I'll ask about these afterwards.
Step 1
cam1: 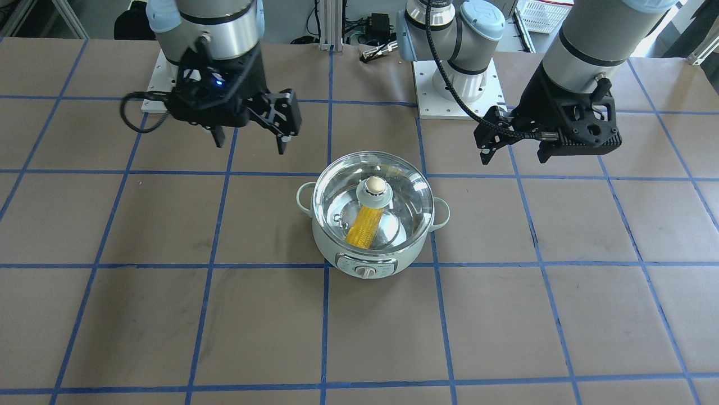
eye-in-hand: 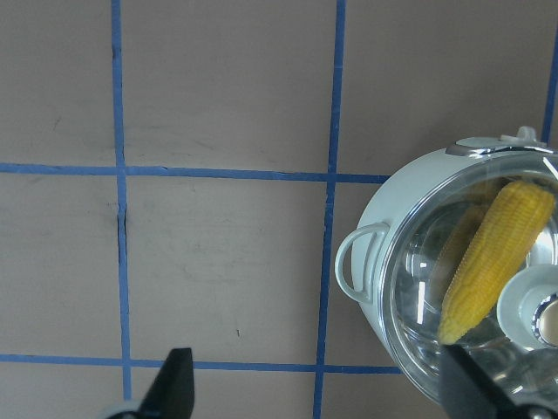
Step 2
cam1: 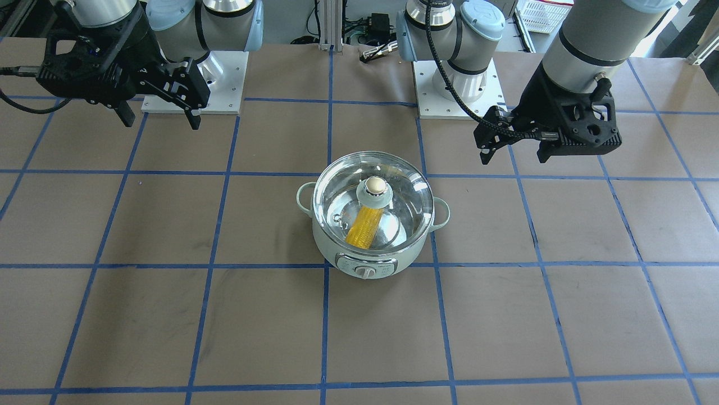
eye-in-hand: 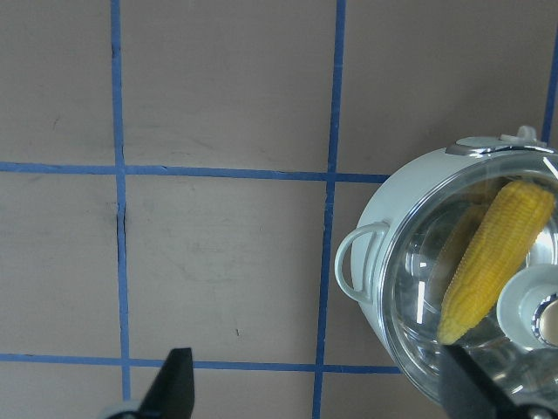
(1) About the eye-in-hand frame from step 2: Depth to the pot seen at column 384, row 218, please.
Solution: Approximately 0.365 meters.
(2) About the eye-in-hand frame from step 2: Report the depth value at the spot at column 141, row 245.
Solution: Approximately 0.470 meters.
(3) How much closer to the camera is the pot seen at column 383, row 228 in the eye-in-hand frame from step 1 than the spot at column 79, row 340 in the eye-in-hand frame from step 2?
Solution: 0.140 meters.
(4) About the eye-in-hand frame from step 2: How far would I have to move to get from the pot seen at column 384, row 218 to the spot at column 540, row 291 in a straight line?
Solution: Approximately 0.131 meters.
